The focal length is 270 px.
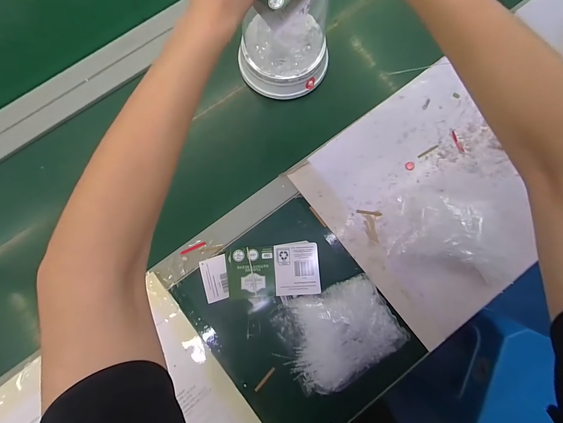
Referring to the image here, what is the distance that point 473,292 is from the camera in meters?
0.39

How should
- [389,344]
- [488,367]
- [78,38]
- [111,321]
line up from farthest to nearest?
[78,38] → [488,367] → [389,344] → [111,321]

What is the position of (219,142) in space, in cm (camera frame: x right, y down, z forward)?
(-10.5, -11.7, 45.9)

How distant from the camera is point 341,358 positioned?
0.36 metres

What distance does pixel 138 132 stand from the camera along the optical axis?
0.674ft

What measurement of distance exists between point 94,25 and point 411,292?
1.00 metres

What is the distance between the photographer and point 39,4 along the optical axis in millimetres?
641

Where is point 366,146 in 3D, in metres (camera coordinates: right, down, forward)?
(0.140, -0.108, 0.447)

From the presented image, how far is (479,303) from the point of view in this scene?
38.5 cm

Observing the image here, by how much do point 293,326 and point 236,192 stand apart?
243 mm

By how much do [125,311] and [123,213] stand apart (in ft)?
0.22

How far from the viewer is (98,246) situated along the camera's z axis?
17.7 centimetres

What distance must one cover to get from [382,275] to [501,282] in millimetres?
165

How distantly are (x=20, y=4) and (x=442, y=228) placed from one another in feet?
3.25

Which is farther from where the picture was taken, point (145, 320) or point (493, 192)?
point (493, 192)

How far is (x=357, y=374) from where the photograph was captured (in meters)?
0.37

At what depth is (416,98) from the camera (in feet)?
1.51

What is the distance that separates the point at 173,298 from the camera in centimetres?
40.0

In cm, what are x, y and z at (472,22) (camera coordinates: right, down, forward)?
(16.5, -16.4, 23.5)

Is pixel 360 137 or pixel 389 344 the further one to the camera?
pixel 360 137

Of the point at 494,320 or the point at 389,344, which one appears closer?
the point at 389,344

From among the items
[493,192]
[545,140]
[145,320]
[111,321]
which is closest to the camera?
[111,321]

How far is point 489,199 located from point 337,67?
2.027 feet
